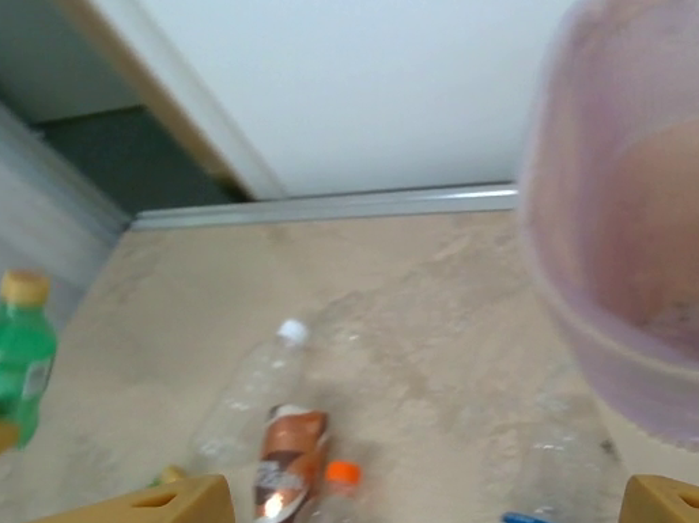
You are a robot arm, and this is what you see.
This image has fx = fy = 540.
If a detector's box for the green bottle at (22, 333) landed squarely on the brown-label bottle at (297, 432), is the box displaced to the right or left of where it belongs?
Answer:
right
With the camera turned upside down around its lens axis, which side of the green bottle at (22, 333) would the orange cap at (342, 472) be on, left or right?
Answer:
left
Gripper's trailing side when heading for the orange cap at (342, 472), camera view: left or right?
Answer:
right
If the robot must leave behind whichever item appears nearer the bottom of the photo, which of the green bottle at (22, 333) or the brown-label bottle at (297, 432) does it take?
Answer:
the green bottle
